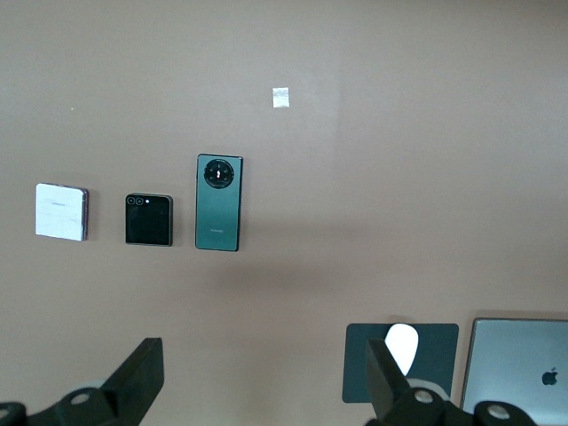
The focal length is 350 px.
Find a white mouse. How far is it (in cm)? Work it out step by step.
Location: (401, 341)
Endpoints: (393, 324), (414, 360)
Size in pixels = √((414 − 393)² + (360 − 324)²) = 42 px
Real size ≈ 7.8 cm
Distance from the camera = focal length × real size / size in pixels = 350 × 7.8 / 42 = 65.0 cm
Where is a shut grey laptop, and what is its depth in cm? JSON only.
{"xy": [519, 374], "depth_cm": 64.2}
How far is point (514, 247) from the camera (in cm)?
59.7
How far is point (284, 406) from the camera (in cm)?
64.2
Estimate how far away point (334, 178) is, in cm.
56.4
